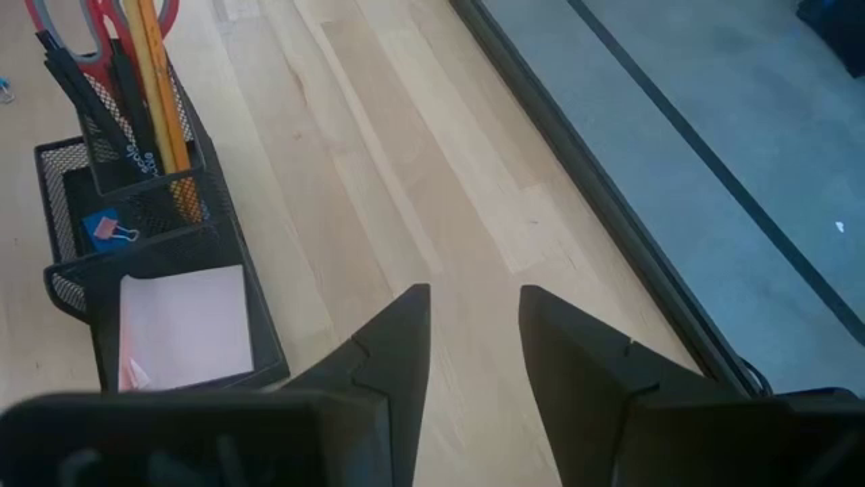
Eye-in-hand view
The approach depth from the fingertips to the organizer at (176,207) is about 166 mm.
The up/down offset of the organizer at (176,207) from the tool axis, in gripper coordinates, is 20 mm down.
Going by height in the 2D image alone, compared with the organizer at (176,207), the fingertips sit lower.
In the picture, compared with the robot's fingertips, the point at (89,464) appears lower.
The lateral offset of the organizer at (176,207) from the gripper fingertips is 170 mm left.
